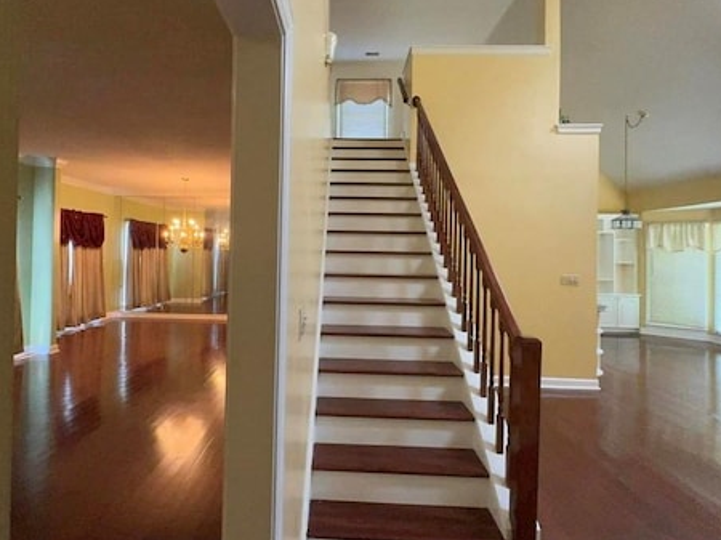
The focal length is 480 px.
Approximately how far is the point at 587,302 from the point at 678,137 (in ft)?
12.0

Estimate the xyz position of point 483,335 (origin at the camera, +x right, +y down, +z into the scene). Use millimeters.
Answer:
(673, 361, 2783)

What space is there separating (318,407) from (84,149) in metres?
4.58

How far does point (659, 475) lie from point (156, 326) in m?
7.80

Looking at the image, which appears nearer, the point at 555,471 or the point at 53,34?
the point at 53,34

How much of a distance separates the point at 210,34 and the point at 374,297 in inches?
83.7

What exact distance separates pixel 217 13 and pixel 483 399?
2.51m

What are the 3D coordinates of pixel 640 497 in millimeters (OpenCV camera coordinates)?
(1623, 1326, 3051)

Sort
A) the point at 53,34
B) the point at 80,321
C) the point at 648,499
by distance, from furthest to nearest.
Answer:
the point at 80,321 > the point at 648,499 > the point at 53,34

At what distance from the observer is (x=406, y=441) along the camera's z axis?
8.82 feet

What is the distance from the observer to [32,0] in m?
2.12

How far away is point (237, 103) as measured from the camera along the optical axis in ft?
4.29

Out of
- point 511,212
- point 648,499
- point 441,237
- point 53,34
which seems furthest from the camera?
point 511,212

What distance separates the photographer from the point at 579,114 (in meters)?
7.44

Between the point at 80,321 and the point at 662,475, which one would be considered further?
the point at 80,321

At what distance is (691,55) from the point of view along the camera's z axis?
18.0 ft

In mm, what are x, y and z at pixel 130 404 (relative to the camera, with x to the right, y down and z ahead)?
(-2123, 1231, 4308)

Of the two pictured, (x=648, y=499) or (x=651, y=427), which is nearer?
(x=648, y=499)

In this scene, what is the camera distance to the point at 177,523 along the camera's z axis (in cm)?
253

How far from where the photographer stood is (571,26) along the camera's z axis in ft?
19.7

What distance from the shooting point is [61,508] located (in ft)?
8.46

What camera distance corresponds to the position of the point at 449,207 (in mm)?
3832

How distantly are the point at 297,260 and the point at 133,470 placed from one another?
7.27 ft
